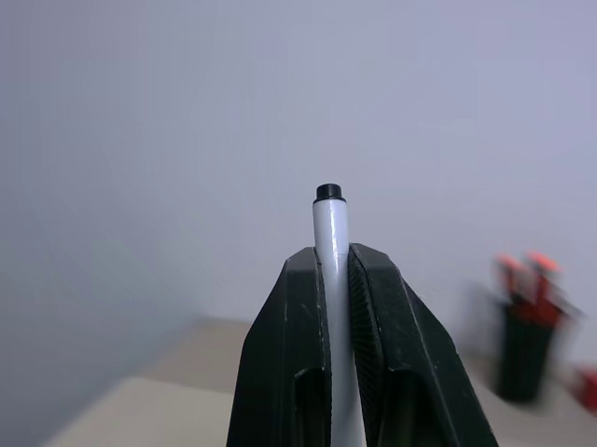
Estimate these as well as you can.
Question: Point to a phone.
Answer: I'd need a view that shows the phone, and this one doesn't.

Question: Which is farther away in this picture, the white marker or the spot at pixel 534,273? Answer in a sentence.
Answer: The spot at pixel 534,273 is farther.

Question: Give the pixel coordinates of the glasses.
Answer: I don't see any glasses in this image.

